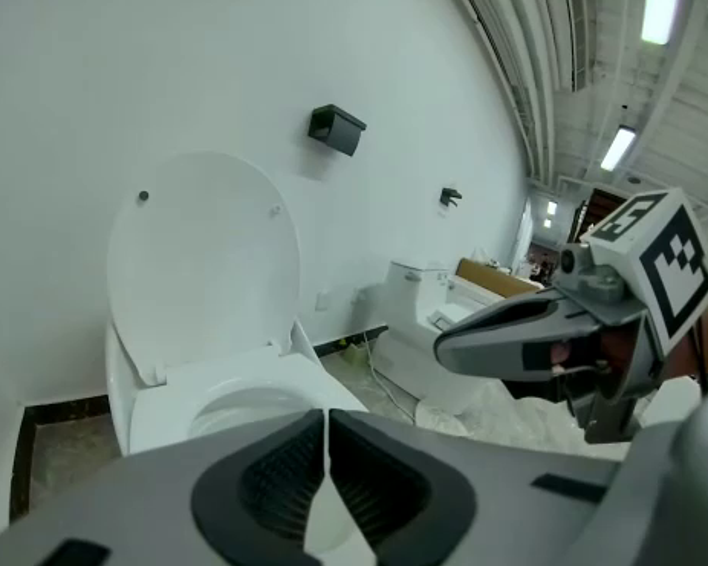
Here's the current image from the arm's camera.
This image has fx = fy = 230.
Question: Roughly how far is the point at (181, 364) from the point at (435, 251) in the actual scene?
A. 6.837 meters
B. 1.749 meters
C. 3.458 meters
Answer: B. 1.749 meters

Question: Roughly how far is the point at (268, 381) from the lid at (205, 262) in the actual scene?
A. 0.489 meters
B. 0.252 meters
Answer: B. 0.252 meters

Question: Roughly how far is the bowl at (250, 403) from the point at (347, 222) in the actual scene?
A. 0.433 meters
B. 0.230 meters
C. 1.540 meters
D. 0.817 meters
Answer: D. 0.817 meters

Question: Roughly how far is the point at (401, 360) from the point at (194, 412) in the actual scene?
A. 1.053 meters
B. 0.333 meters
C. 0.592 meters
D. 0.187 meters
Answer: A. 1.053 meters

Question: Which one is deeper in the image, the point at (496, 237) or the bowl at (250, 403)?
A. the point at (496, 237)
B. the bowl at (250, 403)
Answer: A. the point at (496, 237)

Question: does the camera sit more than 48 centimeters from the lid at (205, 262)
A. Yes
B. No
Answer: B. No

